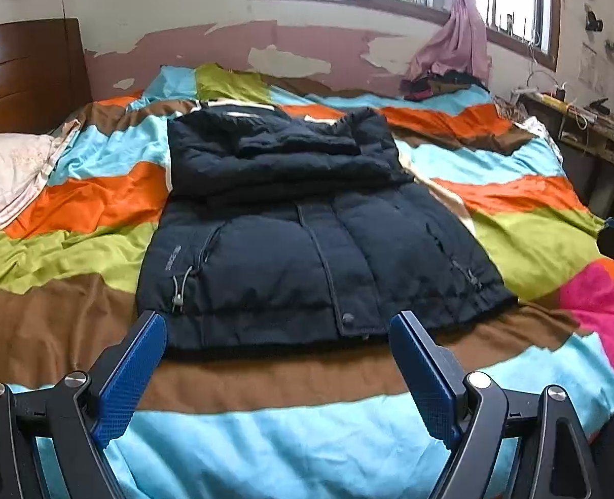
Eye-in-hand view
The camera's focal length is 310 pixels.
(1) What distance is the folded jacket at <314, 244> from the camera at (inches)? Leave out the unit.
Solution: 16.2
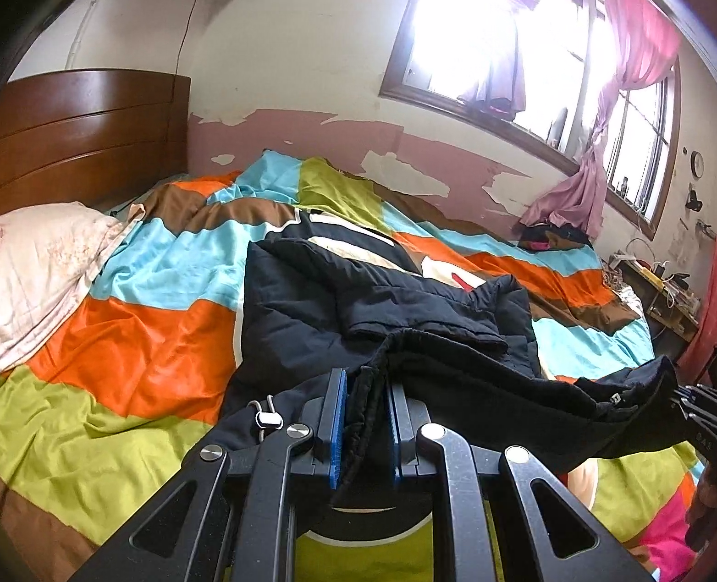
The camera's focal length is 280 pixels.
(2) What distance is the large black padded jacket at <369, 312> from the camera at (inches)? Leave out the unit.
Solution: 14.4
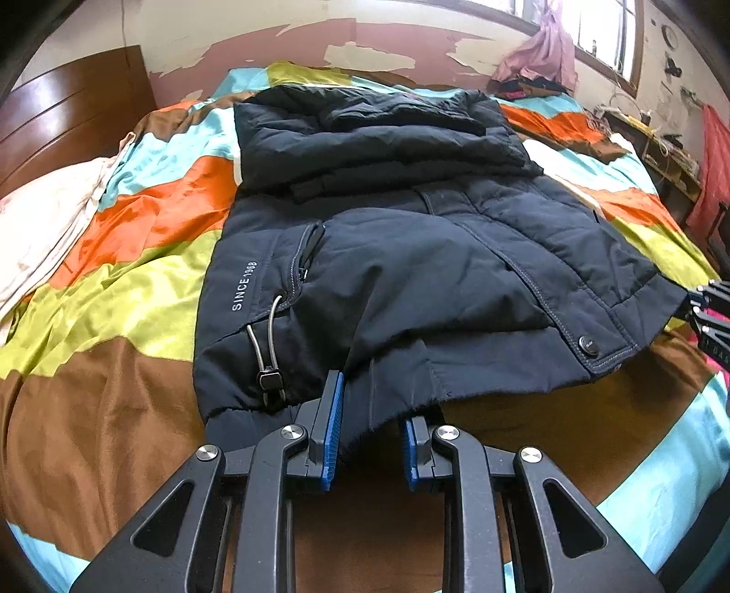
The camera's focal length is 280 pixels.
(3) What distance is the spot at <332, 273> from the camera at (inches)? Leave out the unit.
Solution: 5.5
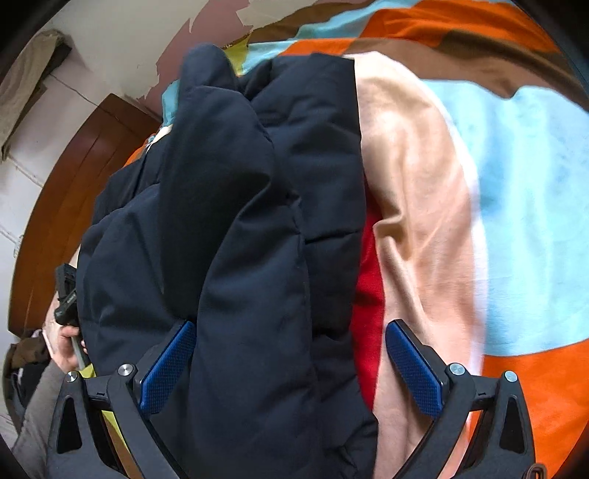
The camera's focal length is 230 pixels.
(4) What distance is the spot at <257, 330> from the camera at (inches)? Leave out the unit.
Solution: 3.1
